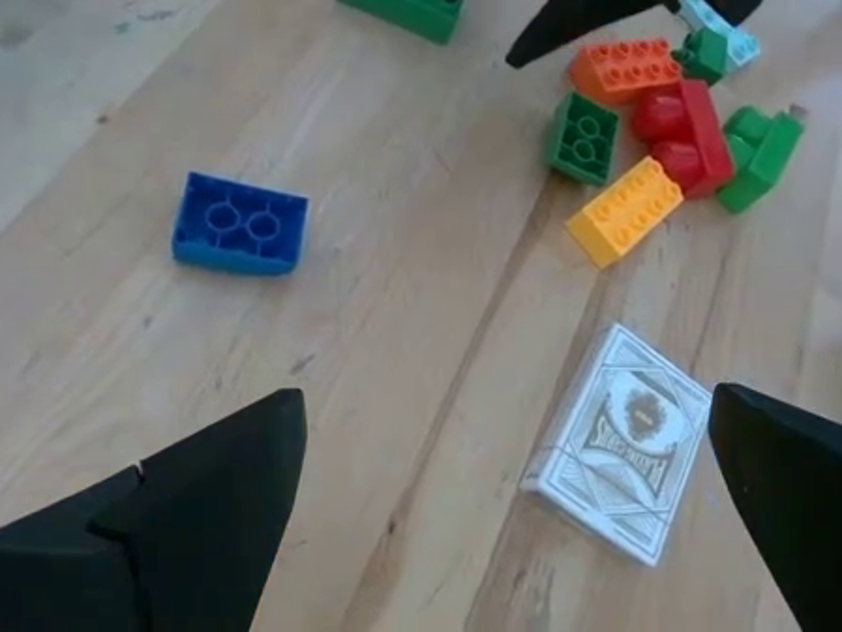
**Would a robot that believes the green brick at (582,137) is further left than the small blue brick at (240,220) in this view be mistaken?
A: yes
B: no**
A

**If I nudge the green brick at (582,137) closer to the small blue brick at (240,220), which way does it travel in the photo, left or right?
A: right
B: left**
B

